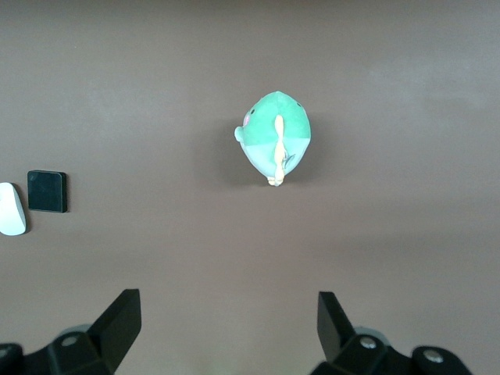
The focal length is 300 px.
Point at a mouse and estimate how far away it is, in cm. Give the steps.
Pixel: (10, 208)
Opposite edges: (13, 185), (13, 235)
Span in the image = 235 - 185 = 50 px
Actual span ≈ 10.8 cm
Depth = focal length · actual span / span in the image = 300 · 10.8 / 50 = 64.8 cm
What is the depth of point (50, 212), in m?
0.642
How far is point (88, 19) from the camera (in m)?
0.581
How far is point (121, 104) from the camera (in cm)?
60.4
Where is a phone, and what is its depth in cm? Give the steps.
Pixel: (48, 191)
Opposite edges: (47, 171), (47, 211)
Span in the image = 211 - 171 = 40 px
Actual span ≈ 8.4 cm
Depth = focal length · actual span / span in the image = 300 · 8.4 / 40 = 63.0 cm
